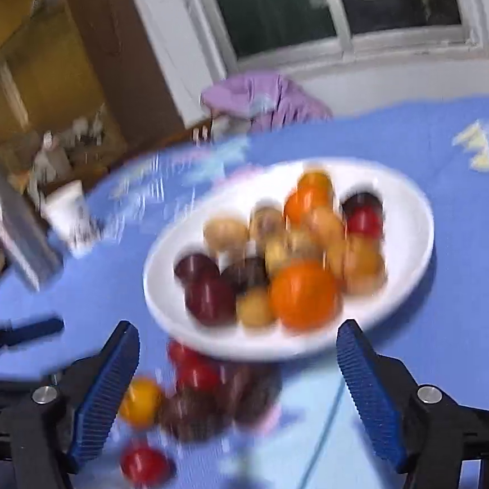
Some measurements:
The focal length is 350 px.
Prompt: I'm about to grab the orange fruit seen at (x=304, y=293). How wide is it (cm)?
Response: About 4.6 centimeters.

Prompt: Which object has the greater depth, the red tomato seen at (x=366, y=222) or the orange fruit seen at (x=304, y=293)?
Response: The red tomato lies farther out.

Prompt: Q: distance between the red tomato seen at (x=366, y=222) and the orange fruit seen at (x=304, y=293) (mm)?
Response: Approximately 101 millimeters.

